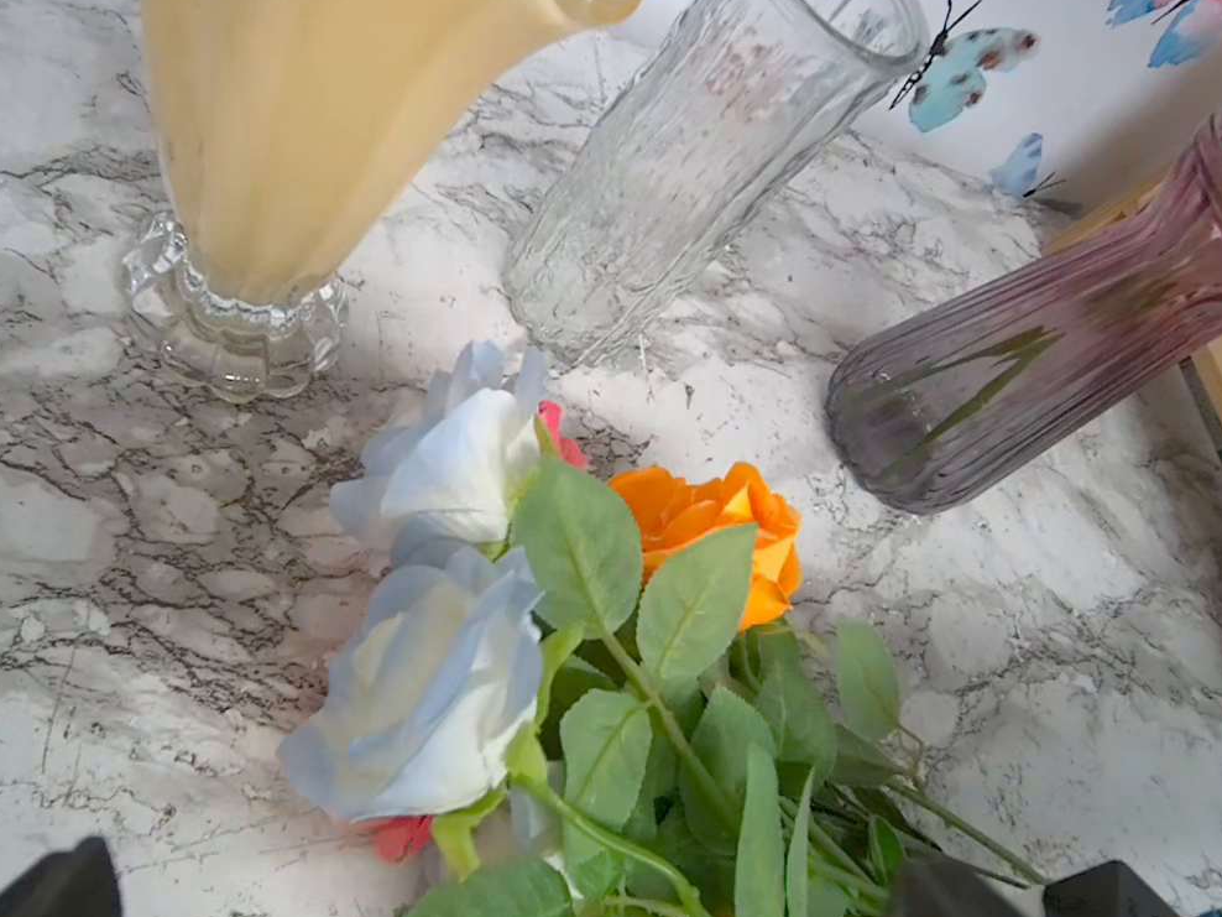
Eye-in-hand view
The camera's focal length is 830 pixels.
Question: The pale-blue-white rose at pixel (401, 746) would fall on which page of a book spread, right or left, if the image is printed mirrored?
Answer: Right.

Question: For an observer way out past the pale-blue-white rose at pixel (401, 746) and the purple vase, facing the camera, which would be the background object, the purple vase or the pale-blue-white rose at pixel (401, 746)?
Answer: The pale-blue-white rose.

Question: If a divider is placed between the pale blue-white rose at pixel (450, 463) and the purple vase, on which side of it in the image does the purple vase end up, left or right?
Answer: Right.

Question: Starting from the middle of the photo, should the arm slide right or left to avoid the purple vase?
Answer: Left.

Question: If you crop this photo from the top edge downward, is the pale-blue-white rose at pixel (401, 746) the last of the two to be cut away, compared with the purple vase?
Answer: Yes.

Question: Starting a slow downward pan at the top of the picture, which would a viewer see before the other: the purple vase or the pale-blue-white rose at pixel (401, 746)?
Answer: The purple vase.

